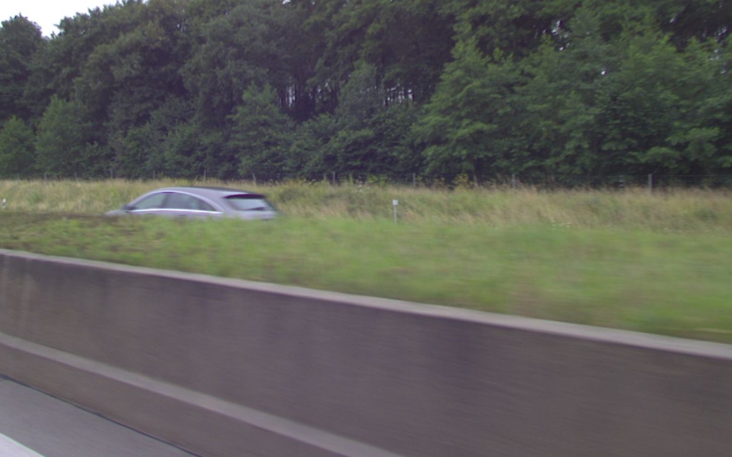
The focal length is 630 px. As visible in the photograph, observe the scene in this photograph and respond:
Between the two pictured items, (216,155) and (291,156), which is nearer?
(291,156)

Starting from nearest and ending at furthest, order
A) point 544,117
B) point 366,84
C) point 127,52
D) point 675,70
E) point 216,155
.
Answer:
1. point 675,70
2. point 544,117
3. point 366,84
4. point 216,155
5. point 127,52

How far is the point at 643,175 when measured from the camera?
3425 centimetres

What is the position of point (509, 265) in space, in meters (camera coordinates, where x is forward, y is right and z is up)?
(4.09, 0.86, -0.21)

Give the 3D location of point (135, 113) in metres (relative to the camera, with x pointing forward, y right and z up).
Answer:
(61.89, -23.95, 11.52)

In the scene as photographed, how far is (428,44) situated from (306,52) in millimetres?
11079

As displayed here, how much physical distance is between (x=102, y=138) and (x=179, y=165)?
64.6 feet

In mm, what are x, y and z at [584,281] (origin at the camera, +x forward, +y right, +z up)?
(3490, 1094, -253)

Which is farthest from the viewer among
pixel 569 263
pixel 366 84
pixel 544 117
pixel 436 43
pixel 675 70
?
pixel 436 43

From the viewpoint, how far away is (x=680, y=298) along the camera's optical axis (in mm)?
2865

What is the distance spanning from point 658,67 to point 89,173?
5408 cm

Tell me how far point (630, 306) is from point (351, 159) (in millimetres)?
39860

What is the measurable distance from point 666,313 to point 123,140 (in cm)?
6458

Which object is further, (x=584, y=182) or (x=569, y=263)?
(x=584, y=182)

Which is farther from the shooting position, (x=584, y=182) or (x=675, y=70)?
(x=584, y=182)

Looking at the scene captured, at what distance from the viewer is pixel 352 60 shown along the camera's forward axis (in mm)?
50461

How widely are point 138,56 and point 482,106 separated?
133ft

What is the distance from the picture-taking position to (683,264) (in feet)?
12.8

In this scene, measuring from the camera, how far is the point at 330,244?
187 inches

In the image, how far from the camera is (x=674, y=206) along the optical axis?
2393cm

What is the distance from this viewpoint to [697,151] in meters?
30.7

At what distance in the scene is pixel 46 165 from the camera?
6737cm

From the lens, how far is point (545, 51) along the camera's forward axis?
39712 millimetres
